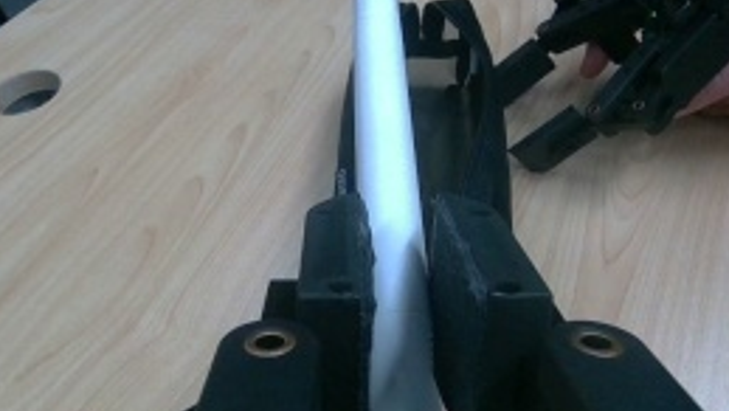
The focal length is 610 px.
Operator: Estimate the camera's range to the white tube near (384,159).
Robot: About 139 mm.
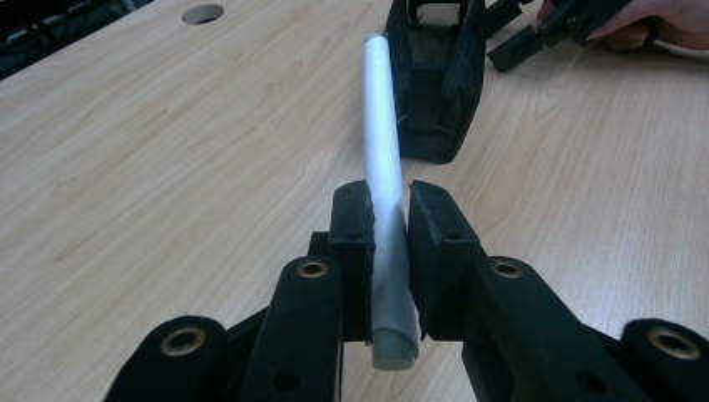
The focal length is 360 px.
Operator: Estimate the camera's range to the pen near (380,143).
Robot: About 144 mm.
